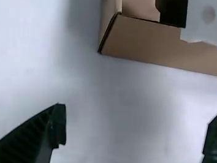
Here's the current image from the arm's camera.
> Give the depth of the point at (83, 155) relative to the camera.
Close to 18.8 centimetres.
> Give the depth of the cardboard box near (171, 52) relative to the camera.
Close to 22.2 centimetres.
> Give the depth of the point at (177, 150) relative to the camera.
Close to 20.8 centimetres.
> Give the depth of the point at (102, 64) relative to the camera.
Close to 22.5 centimetres.
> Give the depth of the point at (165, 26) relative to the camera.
Close to 19.4 centimetres.
